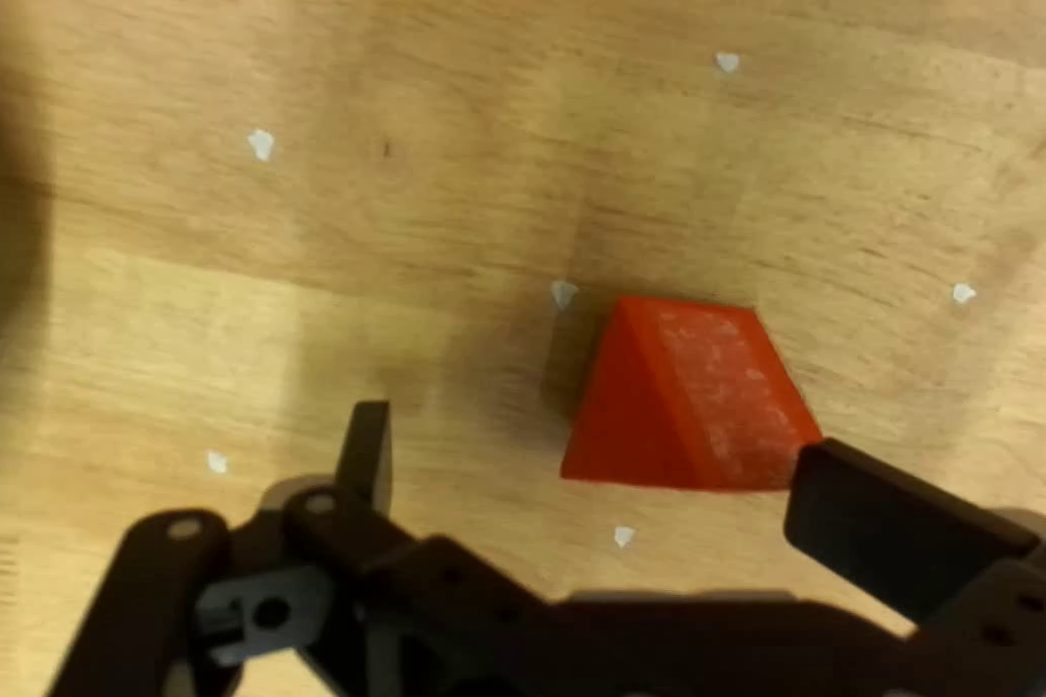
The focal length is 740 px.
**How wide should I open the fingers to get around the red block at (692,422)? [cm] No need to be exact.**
Approximately 5 centimeters.

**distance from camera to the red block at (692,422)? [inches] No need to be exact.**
Roughly 6 inches.

